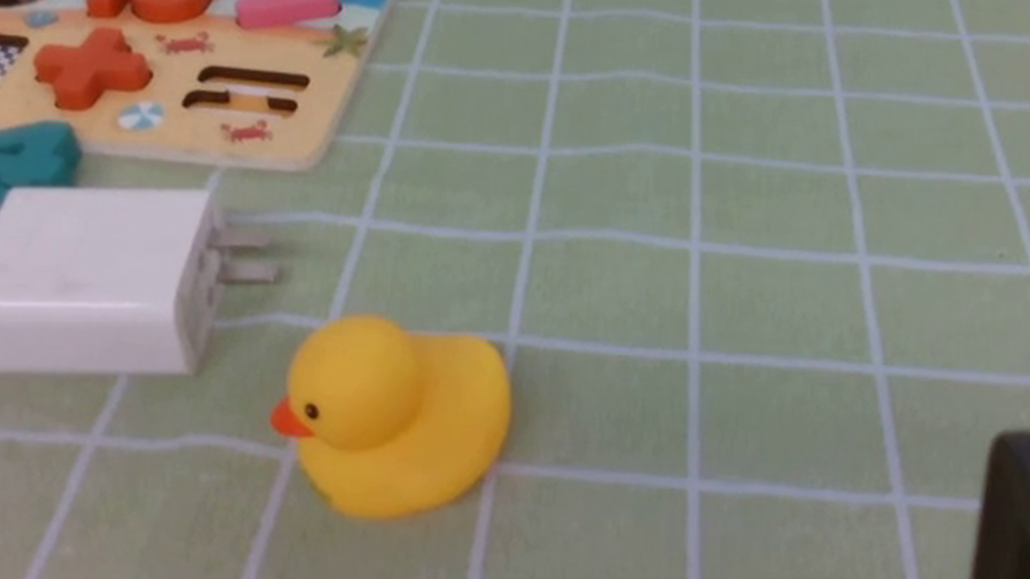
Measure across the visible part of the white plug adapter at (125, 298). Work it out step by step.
True size: about 5.0 cm
Opposite edges: (125, 189), (125, 373)
Size in pixels = 373 - 189 = 184 px
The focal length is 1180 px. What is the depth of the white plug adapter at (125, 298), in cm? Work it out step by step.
Depth = focal length * true size / size in pixels = 1180 * 5.0 / 184 = 32.1 cm
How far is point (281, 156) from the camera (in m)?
0.373
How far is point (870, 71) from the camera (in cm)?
42.5
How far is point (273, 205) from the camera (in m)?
0.360
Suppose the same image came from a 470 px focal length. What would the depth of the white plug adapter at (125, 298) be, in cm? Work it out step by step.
Depth = focal length * true size / size in pixels = 470 * 5.0 / 184 = 12.8 cm
